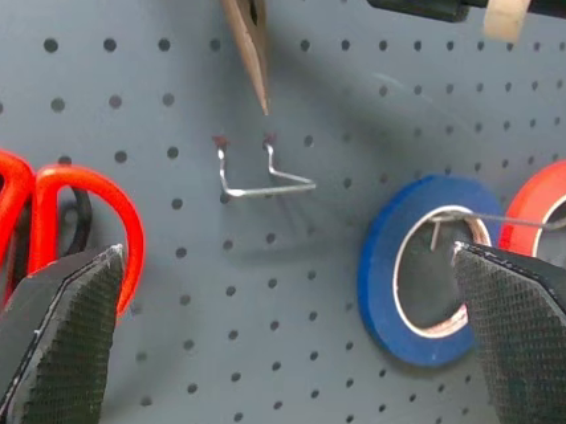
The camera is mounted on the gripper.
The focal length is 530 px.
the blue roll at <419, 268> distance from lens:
32 centimetres
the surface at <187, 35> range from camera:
23 centimetres
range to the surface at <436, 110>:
31 centimetres
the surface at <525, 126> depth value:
34 centimetres
